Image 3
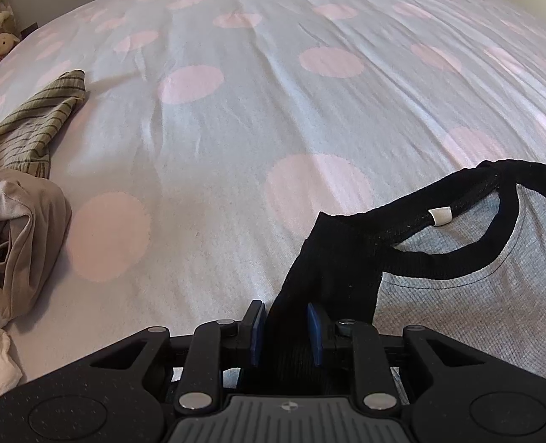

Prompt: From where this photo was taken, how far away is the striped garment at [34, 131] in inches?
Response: 10.0 inches.

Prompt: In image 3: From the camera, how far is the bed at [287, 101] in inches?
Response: 10.4 inches.

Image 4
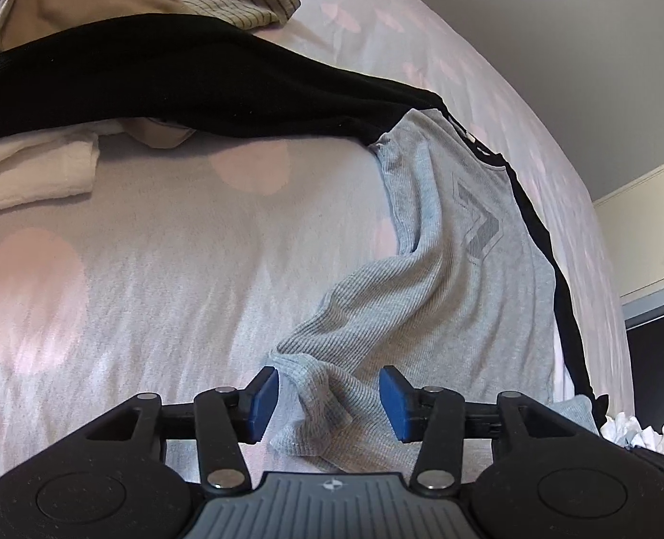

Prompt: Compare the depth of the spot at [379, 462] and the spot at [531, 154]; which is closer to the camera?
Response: The spot at [379, 462].

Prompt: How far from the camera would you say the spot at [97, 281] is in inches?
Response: 6.0 inches.

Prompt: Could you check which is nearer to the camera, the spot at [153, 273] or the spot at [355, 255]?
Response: The spot at [153, 273].

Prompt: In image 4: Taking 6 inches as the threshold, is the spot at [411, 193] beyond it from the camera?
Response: Yes.

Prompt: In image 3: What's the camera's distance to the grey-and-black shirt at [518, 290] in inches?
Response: 6.0 inches.

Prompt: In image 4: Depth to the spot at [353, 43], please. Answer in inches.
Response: 15.9 inches.

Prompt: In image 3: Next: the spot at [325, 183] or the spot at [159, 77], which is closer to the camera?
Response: The spot at [325, 183].

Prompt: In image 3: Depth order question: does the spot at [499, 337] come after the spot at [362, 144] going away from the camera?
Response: No.

